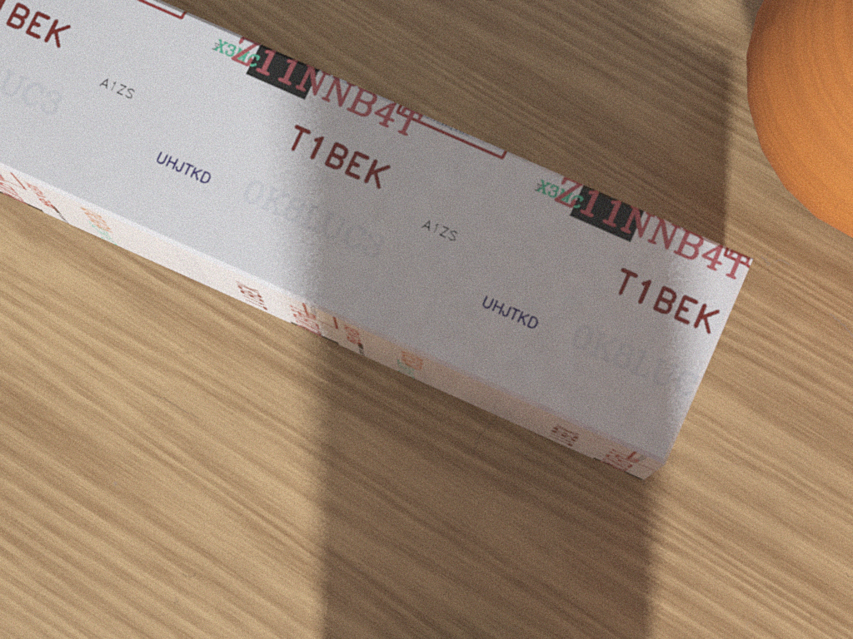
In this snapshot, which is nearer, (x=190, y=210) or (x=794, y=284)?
(x=190, y=210)

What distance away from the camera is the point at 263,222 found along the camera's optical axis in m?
0.327

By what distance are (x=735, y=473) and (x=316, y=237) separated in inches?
3.99

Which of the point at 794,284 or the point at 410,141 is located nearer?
the point at 410,141

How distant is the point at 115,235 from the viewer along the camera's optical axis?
0.349 meters

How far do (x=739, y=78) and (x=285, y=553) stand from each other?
0.142 m

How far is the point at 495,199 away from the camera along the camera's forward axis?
328mm

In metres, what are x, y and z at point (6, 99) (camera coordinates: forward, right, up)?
(0.331, -0.082, 0.043)

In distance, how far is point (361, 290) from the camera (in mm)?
324

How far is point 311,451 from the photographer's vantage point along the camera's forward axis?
35.3cm

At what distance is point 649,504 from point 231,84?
121 millimetres

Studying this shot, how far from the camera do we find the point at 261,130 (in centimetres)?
33.0

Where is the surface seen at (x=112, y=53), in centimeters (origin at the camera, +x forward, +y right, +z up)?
(33.3, -6.2, 5.2)

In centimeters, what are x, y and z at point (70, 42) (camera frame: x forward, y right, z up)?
(33.3, -7.0, 5.5)

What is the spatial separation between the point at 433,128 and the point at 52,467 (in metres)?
0.107

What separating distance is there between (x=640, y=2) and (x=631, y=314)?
84mm

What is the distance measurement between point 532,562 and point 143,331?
3.74 inches

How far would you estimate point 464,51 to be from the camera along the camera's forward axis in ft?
1.213

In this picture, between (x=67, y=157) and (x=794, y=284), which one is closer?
(x=67, y=157)

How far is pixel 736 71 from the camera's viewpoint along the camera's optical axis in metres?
0.369

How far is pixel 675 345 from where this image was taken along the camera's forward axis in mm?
323
